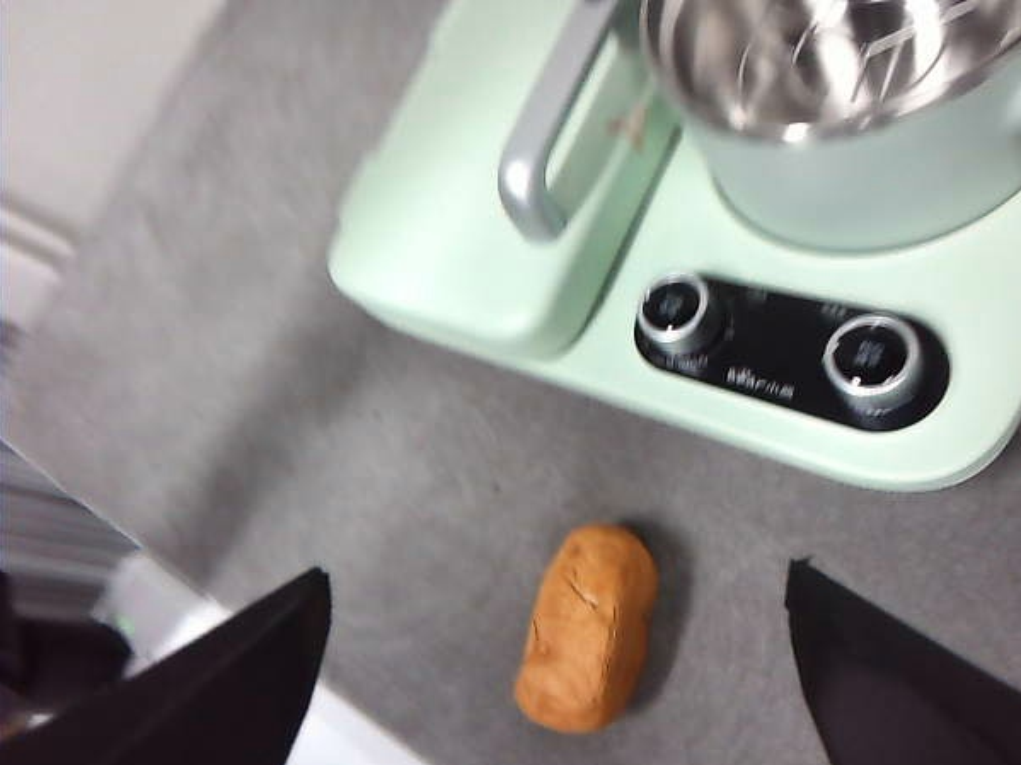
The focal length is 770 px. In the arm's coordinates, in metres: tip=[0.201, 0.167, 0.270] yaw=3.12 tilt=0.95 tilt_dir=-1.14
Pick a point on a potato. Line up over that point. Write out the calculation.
Potato: at (583, 656)
Going straight down, the gripper lands at: (869, 711)
Error right in the picture ≈ -0.103 m
Error up in the picture ≈ 0.021 m
Picture right, in the arm's axes = (cos(yaw), sin(yaw)) = (cos(3.12), sin(3.12)) = (-1.000, 0.022)
Picture up, in the arm's axes = (-sin(yaw), cos(yaw)) = (-0.022, -1.000)
Move = error right × picture right + error up × picture up = -0.103 × (-1.000, 0.022) + 0.021 × (-0.022, -1.000) = (0.103, -0.023) m
Target = tip + move = (0.201, 0.167) + (0.103, -0.023) = (0.304, 0.144) m
Distance to move = √(0.103² + (-0.023)²) = 0.106 m
Lined up before moving (within 0.02 m)? 0.106 ≥ 0.02, so no
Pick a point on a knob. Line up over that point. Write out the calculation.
Knob: at (875, 353)
Going straight down, the gripper lands at: (869, 711)
Error right in the picture ≈ 0.035 m
Error up in the picture ≈ 0.118 m
Picture right, in the arm's axes = (cos(yaw), sin(yaw)) = (cos(3.12), sin(3.12)) = (-1.000, 0.022)
Picture up, in the arm's axes = (-sin(yaw), cos(yaw)) = (-0.022, -1.000)
Move = error right × picture right + error up × picture up = 0.035 × (-1.000, 0.022) + 0.118 × (-0.022, -1.000) = (-0.038, -0.117) m
Target = tip + move = (0.201, 0.167) + (-0.038, -0.117) = (0.163, 0.050) m
Distance to move = √((-0.038)² + (-0.117)²) = 0.123 m
Lined up before moving (within 0.02 m)? 0.123 ≥ 0.02, so no
